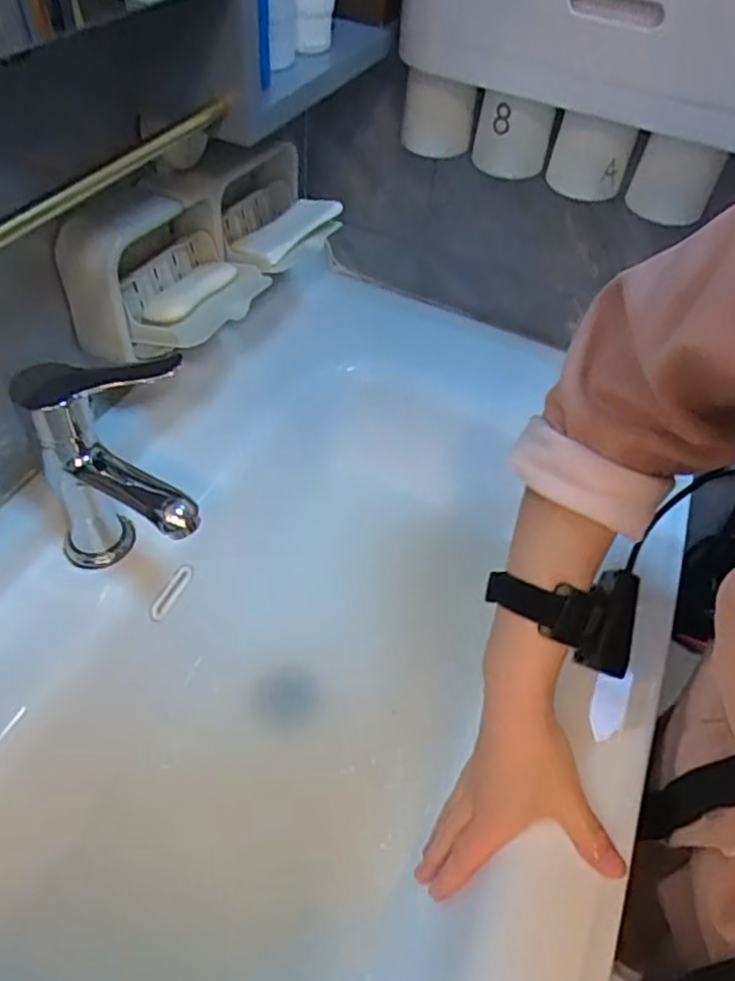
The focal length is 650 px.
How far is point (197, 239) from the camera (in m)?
0.49
